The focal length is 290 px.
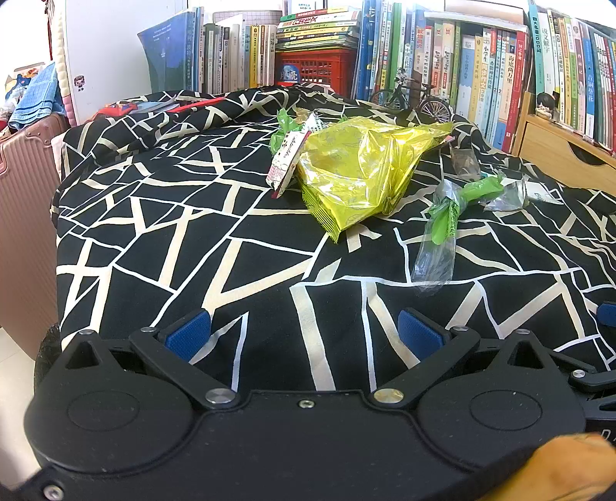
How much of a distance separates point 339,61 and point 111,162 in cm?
48.1

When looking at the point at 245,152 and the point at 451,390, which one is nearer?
the point at 451,390

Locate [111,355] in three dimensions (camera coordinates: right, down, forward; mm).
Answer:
(-58, 33, 67)

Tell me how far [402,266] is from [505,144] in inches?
15.18

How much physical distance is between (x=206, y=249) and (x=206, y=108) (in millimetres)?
356

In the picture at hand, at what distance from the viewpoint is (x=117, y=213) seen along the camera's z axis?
245 millimetres

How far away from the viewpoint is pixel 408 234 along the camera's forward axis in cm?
21.0

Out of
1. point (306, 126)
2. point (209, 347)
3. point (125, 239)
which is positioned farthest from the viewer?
point (306, 126)

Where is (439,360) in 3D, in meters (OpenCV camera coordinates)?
(0.038, 0.034, 0.071)

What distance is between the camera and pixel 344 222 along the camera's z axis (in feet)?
0.649

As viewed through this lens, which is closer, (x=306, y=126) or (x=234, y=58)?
(x=306, y=126)

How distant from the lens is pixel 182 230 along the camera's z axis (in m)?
0.219

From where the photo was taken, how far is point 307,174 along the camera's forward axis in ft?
0.778

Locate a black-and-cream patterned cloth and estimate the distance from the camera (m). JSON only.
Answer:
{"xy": [192, 239], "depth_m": 0.211}

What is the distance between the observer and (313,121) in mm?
289

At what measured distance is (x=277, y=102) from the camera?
0.507 meters

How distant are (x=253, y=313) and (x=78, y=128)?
441 mm

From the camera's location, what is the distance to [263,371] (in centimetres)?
12.8
